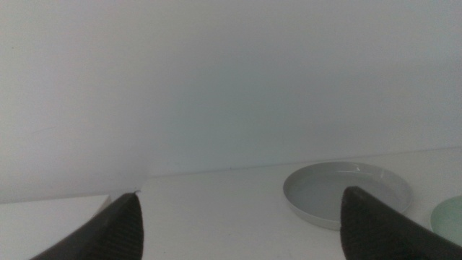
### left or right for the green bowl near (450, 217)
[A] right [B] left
A

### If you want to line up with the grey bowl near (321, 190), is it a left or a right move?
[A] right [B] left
A

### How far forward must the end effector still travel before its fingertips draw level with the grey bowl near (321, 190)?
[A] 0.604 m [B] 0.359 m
B

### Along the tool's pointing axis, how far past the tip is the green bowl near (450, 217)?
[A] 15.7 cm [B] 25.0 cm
B

